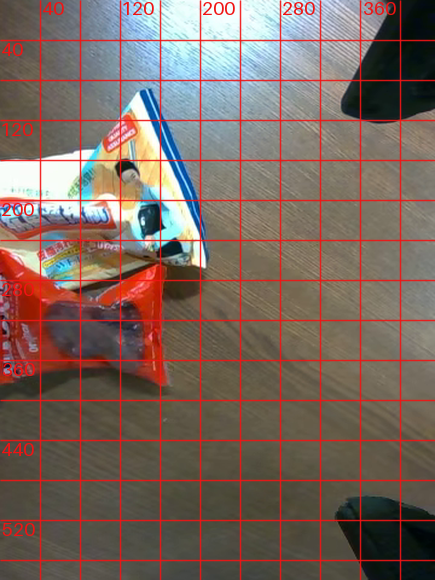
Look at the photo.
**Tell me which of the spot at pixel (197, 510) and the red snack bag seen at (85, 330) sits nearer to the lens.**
The red snack bag seen at (85, 330)

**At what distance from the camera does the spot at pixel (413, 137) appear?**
373 mm

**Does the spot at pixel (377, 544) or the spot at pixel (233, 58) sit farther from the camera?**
The spot at pixel (233, 58)

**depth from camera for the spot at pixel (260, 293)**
367 mm

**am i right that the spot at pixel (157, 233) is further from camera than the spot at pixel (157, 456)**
No

